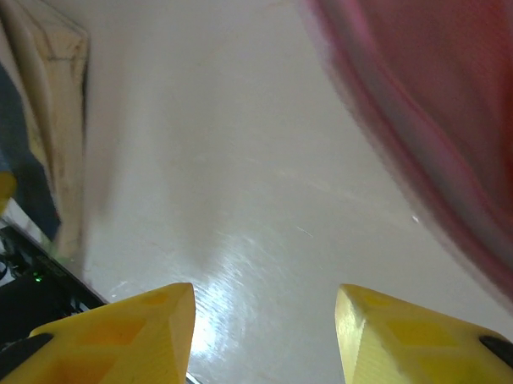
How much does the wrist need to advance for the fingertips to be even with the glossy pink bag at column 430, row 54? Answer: 3.3 cm.
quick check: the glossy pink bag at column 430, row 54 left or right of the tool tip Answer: Right.
